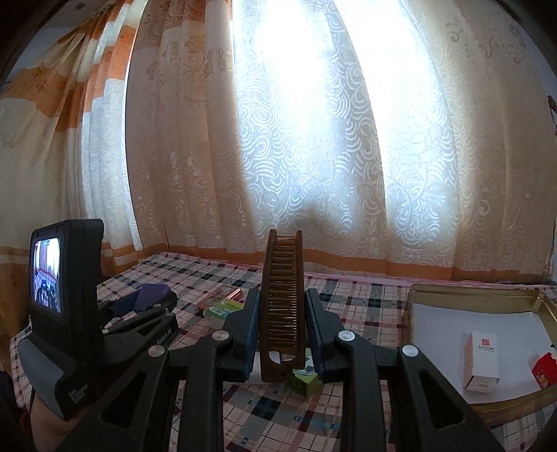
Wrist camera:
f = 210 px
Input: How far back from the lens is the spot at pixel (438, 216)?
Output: 296 mm
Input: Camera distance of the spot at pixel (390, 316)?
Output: 275 mm
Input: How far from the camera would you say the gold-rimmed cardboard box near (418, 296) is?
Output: 257 mm
